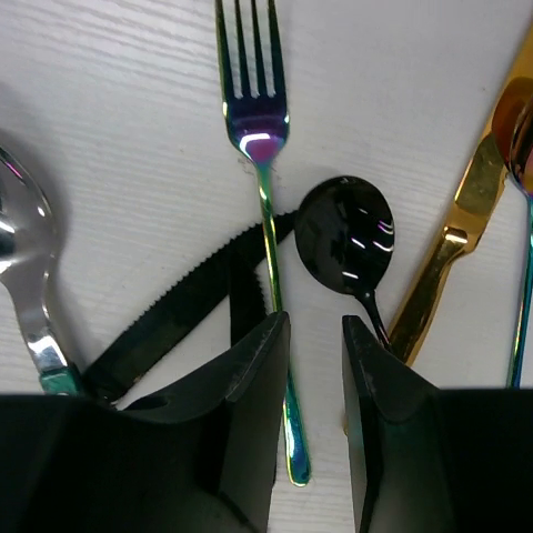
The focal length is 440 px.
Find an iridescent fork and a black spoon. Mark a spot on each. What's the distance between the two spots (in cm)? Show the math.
Iridescent fork: at (254, 116), depth ~ 16.0 cm
Black spoon: at (343, 230), depth ~ 16.1 cm
Offset across the image ~ 5.4 cm
Depth offset = 16.1 - 16.0 = 0.1 cm
Straight-line distance = sqrt(offset across the image**2 + depth offset**2) = sqrt(5.4**2 + 0.1**2) = 5.4 cm
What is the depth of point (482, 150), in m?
0.179
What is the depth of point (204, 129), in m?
0.161
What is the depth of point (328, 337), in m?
0.191
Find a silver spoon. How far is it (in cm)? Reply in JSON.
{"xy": [18, 228], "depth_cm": 14.4}
